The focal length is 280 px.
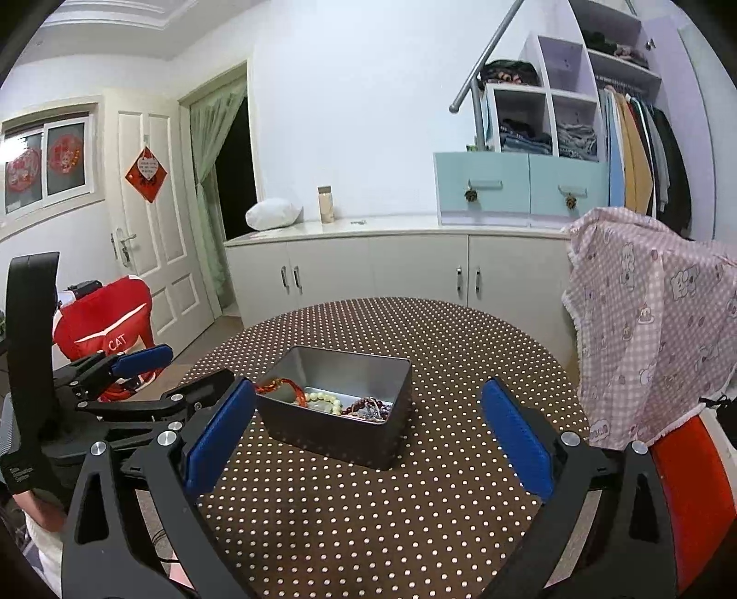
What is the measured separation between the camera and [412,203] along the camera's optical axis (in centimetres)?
140.2

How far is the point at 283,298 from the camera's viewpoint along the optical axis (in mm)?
1301

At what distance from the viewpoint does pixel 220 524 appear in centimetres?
16.6

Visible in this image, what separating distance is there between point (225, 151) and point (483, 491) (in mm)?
2619

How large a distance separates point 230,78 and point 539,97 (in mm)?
2025

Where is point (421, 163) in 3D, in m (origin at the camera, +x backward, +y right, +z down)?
(-1.302, 0.271, -0.691)

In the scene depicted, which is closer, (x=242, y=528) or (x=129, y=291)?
(x=242, y=528)

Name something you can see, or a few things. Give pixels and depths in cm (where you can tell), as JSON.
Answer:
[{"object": "orange-red cloth", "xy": [691, 498]}, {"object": "brown polka-dot cloth", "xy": [369, 530], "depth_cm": 17.1}, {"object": "cream bead bracelet", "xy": [325, 397]}, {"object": "open grey metal tin", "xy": [341, 436], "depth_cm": 22.4}]

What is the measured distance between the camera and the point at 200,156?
182.9cm

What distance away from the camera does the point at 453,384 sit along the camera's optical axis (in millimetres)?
330

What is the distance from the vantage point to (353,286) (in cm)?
116.4

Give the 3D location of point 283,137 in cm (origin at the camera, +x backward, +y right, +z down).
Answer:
(-145.2, -50.3, -97.8)

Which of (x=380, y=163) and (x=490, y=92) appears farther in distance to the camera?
(x=380, y=163)

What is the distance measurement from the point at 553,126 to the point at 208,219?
2.50m

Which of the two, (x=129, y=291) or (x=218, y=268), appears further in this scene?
(x=218, y=268)

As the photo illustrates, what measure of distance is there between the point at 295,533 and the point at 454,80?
164.3 cm

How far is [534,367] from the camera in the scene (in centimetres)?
32.8

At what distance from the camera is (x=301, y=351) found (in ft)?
1.07
